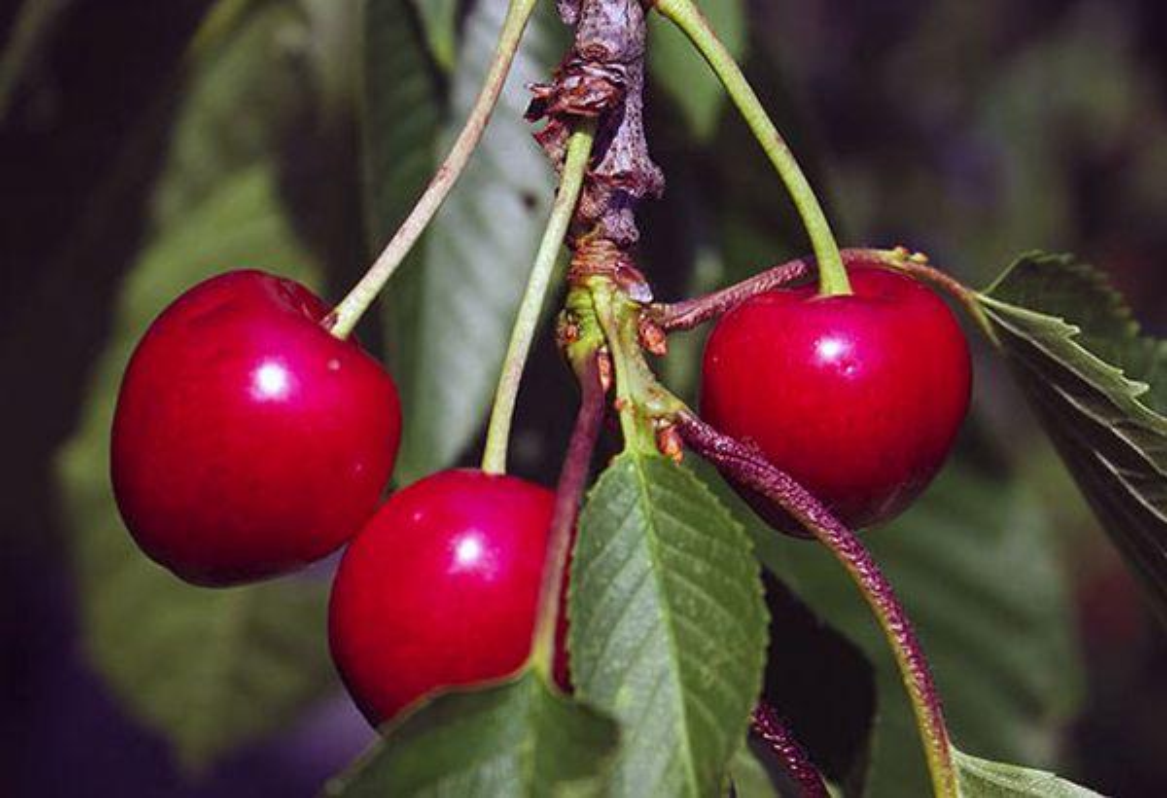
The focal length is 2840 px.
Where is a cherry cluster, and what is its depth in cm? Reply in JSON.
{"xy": [467, 538], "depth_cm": 19.9}
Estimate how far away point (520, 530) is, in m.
0.200
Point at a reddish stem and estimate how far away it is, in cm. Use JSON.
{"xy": [798, 273], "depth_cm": 22.8}
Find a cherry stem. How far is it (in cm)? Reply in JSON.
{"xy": [533, 300], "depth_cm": 21.0}
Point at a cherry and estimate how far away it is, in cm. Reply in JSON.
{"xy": [247, 431], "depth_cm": 20.5}
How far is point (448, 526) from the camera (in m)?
0.200
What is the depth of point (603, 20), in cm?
22.7
